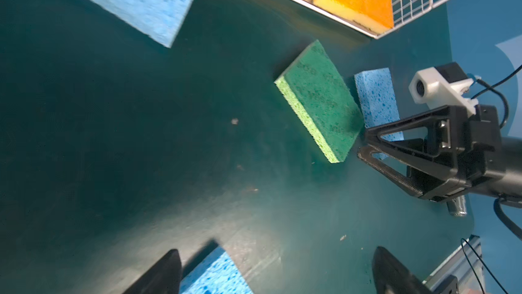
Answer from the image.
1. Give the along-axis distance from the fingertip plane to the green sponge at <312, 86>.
~14.9 centimeters
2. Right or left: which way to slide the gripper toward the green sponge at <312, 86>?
right
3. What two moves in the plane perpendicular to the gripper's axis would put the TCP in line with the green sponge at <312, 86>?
right 3.6 centimeters, then up 3.0 centimeters
